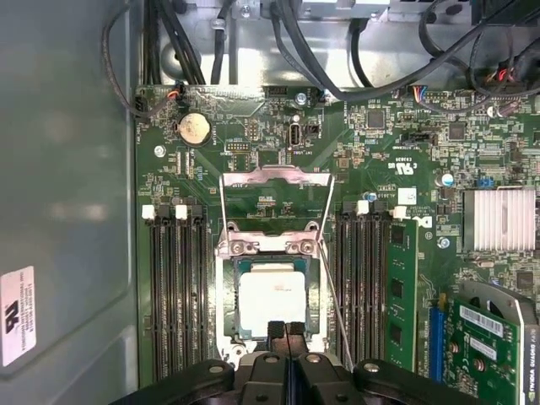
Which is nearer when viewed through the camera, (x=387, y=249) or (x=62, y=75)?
(x=62, y=75)

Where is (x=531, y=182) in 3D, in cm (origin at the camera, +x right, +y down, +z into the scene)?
(18.8, -1.7, 23.6)

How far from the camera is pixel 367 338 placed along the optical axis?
0.755 ft

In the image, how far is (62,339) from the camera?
0.140 meters

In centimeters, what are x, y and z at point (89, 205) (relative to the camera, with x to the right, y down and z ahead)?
(-8.9, 0.0, 16.6)

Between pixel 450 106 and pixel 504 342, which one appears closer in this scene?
pixel 504 342

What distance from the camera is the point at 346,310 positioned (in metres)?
0.230

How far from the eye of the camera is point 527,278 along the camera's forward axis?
23.6 cm

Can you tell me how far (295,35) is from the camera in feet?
0.543

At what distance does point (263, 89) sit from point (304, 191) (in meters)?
0.075

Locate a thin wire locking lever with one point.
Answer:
[337,313]

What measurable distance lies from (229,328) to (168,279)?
5.2 cm

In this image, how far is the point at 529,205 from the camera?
0.226 metres

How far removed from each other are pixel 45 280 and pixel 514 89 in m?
0.298

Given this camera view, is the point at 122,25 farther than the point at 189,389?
Yes

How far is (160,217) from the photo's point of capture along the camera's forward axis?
0.210 meters

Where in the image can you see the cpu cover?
(274,175)

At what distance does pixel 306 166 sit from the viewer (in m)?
0.228

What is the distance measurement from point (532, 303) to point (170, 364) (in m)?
0.216
